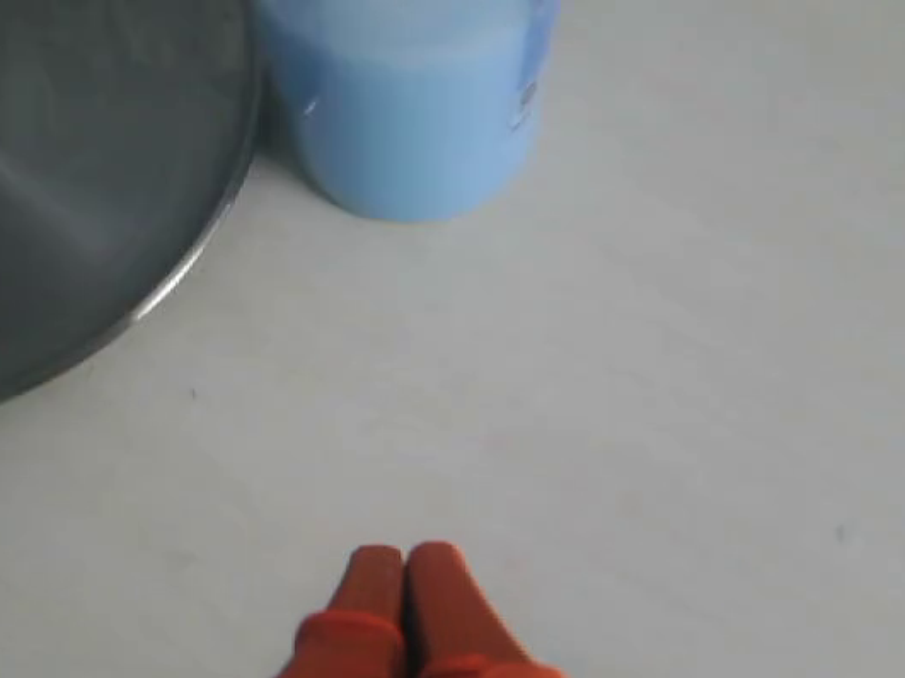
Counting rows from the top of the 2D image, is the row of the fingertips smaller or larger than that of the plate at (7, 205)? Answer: larger
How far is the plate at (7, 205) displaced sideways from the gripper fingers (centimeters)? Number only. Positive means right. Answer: -12.6
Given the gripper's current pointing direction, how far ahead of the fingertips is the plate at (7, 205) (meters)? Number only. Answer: 0.178
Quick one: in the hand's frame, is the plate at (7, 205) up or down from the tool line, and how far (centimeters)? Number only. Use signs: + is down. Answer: -2.9
